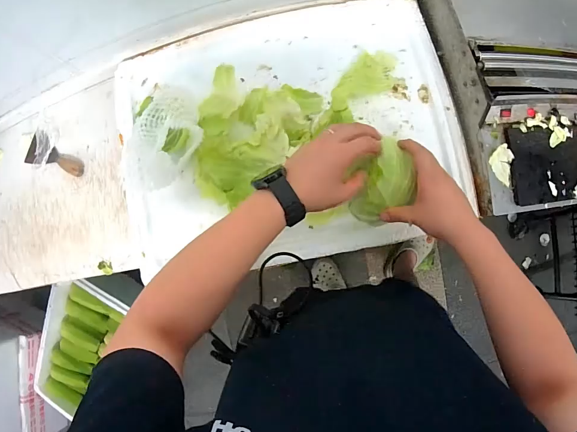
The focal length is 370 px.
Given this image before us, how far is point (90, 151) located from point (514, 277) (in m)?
0.801

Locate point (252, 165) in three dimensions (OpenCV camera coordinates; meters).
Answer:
(-0.058, -0.082, 0.591)

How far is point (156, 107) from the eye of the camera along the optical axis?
57.5 cm

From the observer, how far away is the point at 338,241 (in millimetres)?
584

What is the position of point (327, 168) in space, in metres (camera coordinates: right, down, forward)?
(0.045, -0.056, 0.431)

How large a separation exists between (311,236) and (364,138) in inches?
8.37

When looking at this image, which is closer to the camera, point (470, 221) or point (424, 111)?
point (470, 221)

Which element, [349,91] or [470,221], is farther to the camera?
[349,91]

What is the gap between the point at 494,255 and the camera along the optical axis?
36.1cm

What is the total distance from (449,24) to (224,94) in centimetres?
40.5

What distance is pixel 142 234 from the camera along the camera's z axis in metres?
0.642

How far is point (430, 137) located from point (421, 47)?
172 mm

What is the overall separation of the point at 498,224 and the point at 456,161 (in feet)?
3.278

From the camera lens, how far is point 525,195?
0.494 meters

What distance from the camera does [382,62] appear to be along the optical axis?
60.6cm

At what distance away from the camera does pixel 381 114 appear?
611 mm

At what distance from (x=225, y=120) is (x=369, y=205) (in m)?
0.284

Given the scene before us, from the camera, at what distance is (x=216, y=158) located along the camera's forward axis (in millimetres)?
599

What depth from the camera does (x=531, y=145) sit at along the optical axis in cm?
48.8

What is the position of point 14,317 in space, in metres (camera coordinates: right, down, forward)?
(-1.071, 0.369, 1.088)
